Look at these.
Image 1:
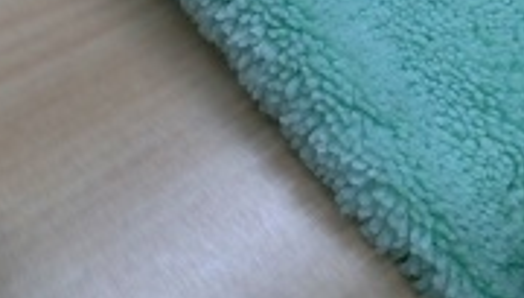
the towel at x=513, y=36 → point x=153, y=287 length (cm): 7.4
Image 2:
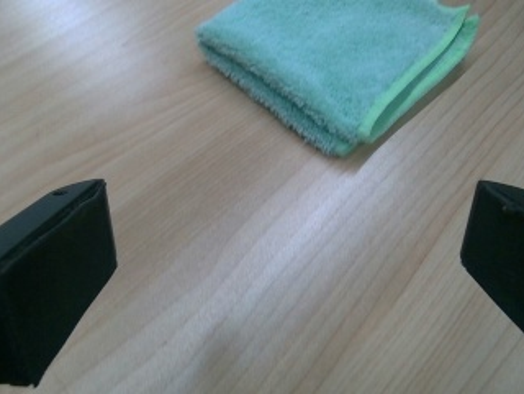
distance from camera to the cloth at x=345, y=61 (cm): 19.8
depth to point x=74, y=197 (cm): 7.3
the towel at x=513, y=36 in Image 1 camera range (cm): 11.3
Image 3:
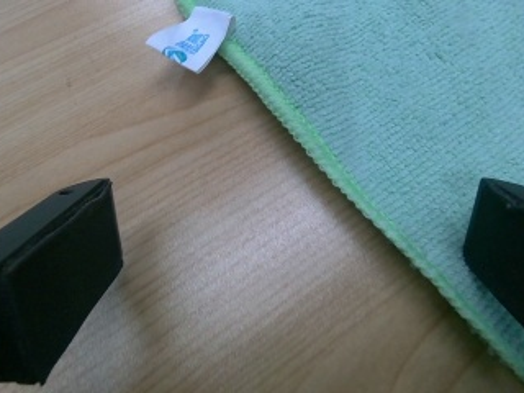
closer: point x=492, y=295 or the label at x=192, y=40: point x=492, y=295
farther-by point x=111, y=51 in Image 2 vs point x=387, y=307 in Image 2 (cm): 9.2
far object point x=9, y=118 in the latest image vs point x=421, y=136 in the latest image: point x=9, y=118 in the latest image
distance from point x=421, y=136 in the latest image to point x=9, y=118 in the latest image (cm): 13.3
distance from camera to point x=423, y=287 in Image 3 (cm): 9.3
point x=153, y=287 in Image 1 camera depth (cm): 9.6
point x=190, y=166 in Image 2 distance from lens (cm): 19.4
